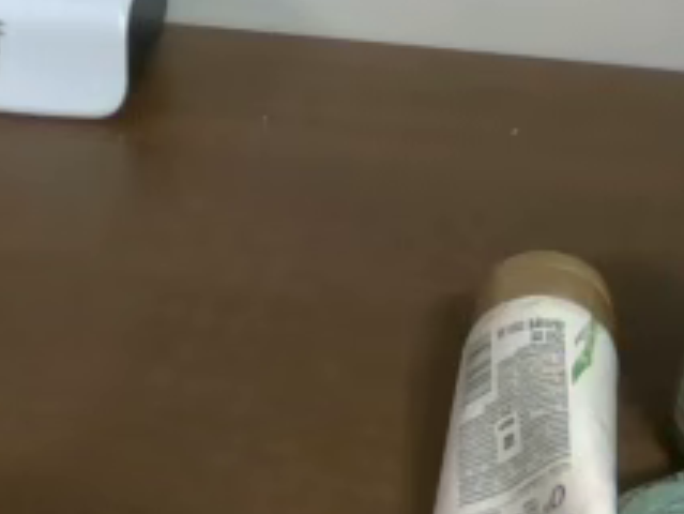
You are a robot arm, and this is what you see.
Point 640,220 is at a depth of 469 millimeters.
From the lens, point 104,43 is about 511 millimeters away.
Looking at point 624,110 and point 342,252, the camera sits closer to point 342,252.
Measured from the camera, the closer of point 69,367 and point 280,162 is point 69,367.
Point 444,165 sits 503 millimeters from the camera.
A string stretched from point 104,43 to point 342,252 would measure 173 millimeters.
